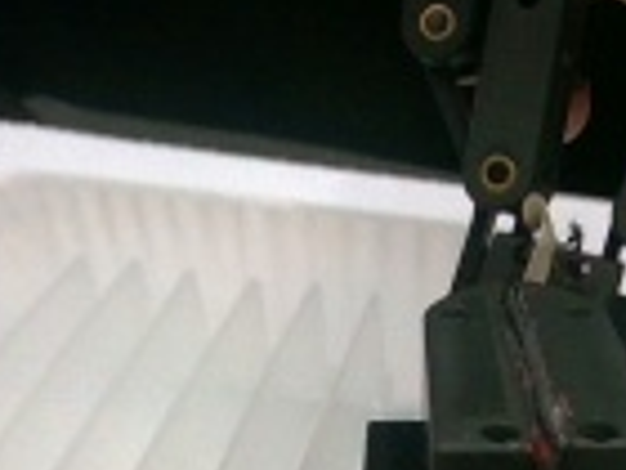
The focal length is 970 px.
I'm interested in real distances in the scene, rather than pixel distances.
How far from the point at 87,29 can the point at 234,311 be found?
110.6 cm

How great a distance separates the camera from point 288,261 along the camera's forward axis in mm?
383

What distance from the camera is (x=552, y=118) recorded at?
0.447ft

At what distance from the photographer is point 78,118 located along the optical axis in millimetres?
1509

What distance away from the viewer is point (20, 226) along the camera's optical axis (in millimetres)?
406

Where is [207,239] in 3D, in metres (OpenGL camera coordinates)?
(-0.040, -0.003, -0.391)

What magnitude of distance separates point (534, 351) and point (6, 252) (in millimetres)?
344

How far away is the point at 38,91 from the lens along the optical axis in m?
1.509

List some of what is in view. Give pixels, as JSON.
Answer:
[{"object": "clear ribbed plastic tray", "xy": [118, 405]}]

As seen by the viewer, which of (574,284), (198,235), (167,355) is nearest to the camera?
(574,284)

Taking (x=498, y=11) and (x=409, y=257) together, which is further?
(x=409, y=257)

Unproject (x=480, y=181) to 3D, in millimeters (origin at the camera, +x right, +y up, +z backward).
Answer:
(24, 7, -137)

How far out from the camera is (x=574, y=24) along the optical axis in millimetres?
142

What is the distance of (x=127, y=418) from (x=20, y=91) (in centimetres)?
127.1

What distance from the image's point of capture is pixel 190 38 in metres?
1.344

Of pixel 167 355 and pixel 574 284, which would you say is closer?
pixel 574 284

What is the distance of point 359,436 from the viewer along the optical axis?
1.046 feet

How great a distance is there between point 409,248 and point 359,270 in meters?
0.022
